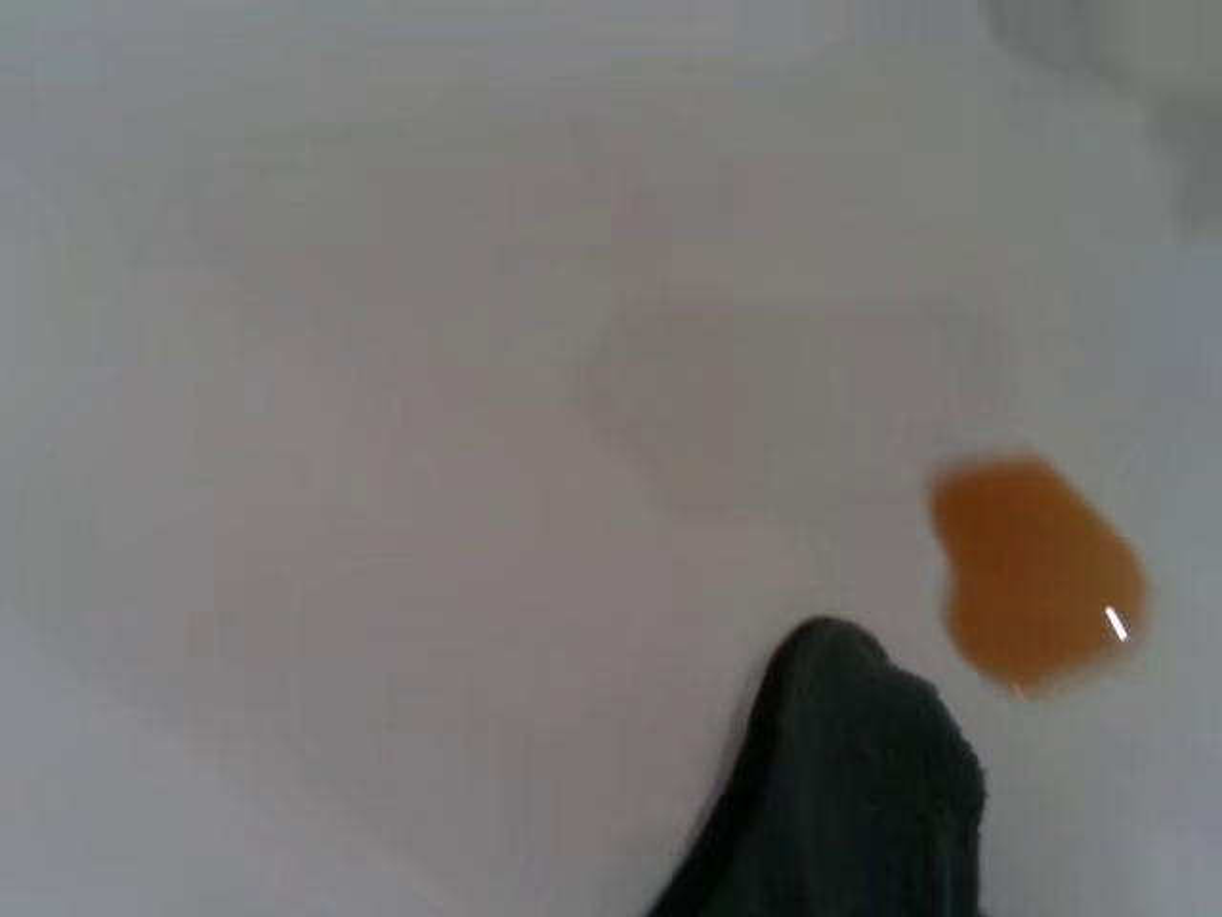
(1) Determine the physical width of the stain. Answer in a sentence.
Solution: I'd estimate 4.3 cm.
